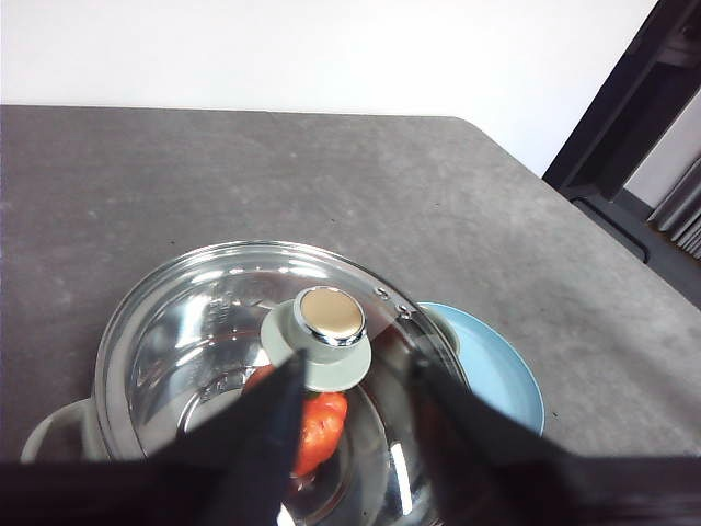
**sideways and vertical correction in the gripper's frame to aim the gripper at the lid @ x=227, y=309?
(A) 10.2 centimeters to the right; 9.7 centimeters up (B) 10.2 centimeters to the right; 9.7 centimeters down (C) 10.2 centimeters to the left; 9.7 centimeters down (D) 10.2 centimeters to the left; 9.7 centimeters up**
C

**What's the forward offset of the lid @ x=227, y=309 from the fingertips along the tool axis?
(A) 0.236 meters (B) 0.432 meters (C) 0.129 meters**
A

